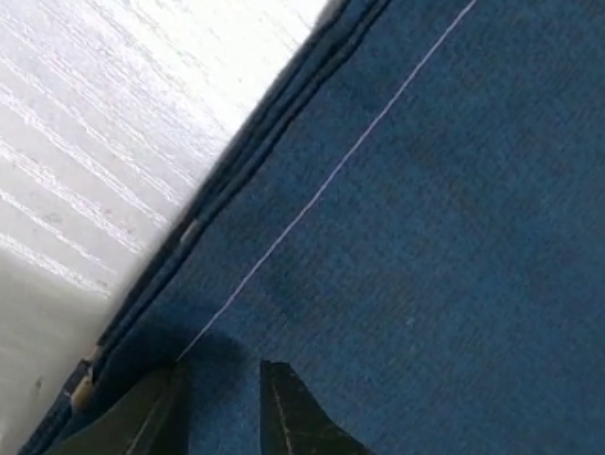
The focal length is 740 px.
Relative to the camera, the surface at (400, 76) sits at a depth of 147 millimeters.
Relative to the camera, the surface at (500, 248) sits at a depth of 169 millimeters.
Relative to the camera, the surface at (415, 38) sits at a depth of 147 millimeters.
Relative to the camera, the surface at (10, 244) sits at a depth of 124 millimeters.
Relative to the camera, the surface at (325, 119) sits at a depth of 143 millimeters.
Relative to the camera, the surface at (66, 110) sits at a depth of 122 millimeters.
